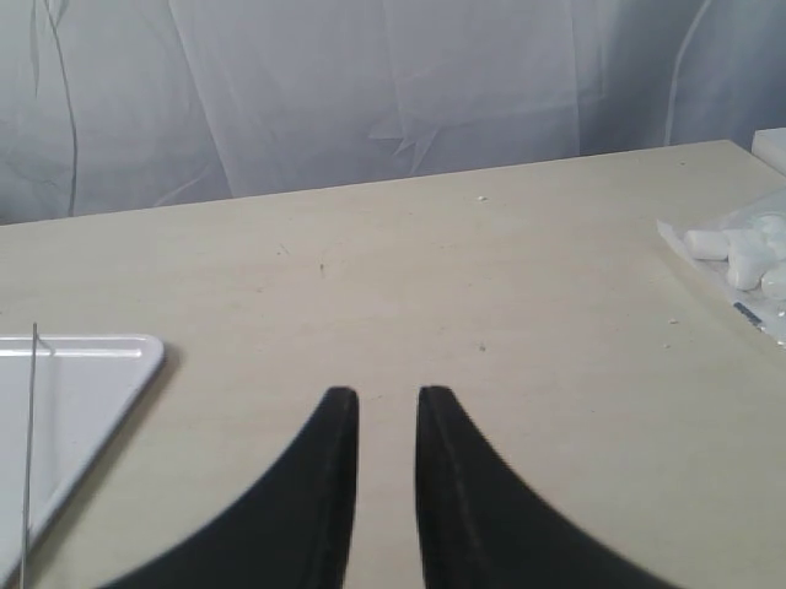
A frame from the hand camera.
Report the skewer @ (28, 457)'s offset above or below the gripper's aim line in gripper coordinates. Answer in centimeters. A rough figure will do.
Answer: down by 17 centimeters
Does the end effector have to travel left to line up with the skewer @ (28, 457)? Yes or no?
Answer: yes
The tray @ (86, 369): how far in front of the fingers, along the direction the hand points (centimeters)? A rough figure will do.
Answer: 30 centimeters
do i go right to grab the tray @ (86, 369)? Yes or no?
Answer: no
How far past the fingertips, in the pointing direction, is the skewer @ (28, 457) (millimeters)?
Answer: 217 millimeters
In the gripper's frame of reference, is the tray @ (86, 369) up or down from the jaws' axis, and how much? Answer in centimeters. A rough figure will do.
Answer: down by 15 centimeters
